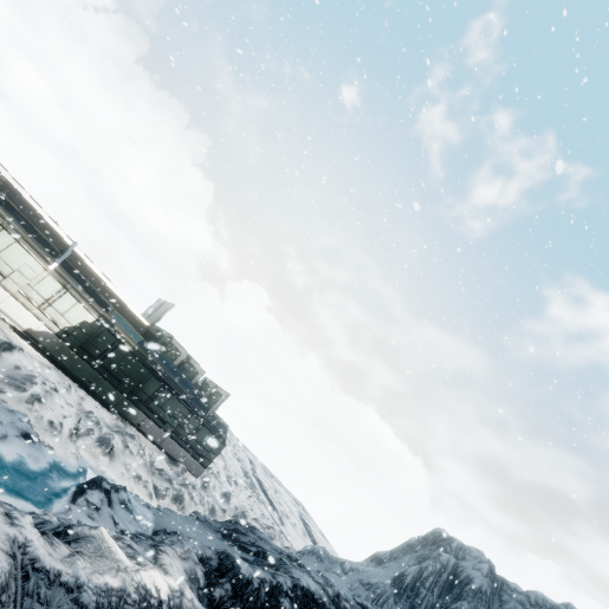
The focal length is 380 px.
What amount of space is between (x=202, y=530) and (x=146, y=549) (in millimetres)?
9038

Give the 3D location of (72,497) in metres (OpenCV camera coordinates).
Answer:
(-6.44, 5.34, 10.05)

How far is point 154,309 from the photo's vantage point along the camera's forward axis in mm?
27382

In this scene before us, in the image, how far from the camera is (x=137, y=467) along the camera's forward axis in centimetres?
1602

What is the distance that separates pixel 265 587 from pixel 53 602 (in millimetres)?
8775

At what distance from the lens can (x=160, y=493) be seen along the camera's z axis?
16.5m

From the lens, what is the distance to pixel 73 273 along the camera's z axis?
22.7 meters

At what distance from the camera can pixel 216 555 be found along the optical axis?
11967 millimetres

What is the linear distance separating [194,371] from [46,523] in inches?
706

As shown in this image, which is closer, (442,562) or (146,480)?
(146,480)

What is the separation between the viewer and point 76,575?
187 inches

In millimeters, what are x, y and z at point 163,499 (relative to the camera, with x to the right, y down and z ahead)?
(-6339, 8716, 16521)

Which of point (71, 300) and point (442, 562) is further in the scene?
point (442, 562)

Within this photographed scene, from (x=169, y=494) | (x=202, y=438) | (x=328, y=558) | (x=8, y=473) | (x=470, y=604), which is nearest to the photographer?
(x=8, y=473)

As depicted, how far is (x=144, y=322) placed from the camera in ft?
73.5

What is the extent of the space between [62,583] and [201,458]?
757 inches

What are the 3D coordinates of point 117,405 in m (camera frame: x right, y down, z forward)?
(-9.81, 5.26, 19.08)

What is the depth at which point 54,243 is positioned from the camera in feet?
59.8

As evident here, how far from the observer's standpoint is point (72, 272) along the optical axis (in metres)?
22.6

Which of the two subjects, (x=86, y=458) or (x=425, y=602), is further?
(x=425, y=602)

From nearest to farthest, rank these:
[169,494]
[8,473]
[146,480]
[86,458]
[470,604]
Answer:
[8,473], [86,458], [146,480], [169,494], [470,604]

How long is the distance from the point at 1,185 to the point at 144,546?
681 inches

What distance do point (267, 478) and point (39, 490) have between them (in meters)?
47.8
